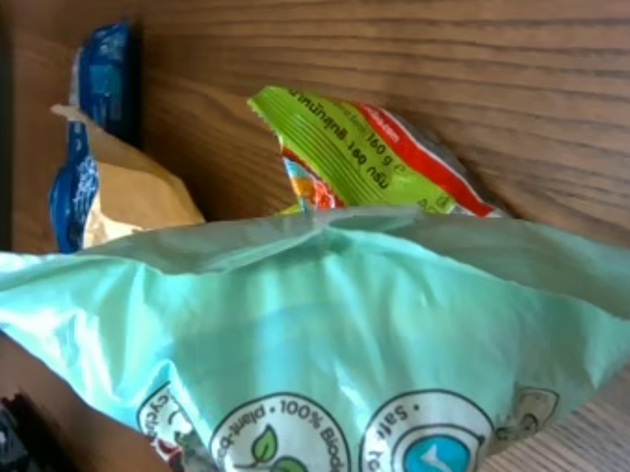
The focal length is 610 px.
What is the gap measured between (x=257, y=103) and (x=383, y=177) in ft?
0.18

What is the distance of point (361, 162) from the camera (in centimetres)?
23.2

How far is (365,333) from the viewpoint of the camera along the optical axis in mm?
70

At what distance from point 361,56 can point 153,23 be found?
0.18 metres

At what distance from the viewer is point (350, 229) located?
0.08 metres

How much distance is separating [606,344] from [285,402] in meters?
0.04

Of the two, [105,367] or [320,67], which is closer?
[105,367]

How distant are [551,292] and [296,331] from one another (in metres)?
0.03

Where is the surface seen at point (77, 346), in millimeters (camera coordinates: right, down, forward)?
(-29, 14, 76)

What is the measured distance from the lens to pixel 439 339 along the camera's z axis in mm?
70

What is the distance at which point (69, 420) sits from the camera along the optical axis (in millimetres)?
557

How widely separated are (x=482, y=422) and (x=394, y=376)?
0.01m

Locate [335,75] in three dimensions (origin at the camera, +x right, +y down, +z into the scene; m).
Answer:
(0.010, -0.075, 0.286)

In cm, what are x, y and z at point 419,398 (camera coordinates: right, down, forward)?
(1.2, 1.8, 6.6)

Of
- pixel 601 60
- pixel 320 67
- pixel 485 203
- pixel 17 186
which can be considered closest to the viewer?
pixel 601 60

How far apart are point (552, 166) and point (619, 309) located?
148mm

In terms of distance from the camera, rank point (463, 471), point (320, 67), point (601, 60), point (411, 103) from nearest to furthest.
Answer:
point (463, 471) < point (601, 60) < point (411, 103) < point (320, 67)

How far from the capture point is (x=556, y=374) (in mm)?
73

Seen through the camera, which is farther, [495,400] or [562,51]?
[562,51]

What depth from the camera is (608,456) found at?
20.9 centimetres

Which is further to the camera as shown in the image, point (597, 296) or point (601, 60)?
point (601, 60)

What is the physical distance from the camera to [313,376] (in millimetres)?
68

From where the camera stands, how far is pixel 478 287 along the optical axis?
0.07 m
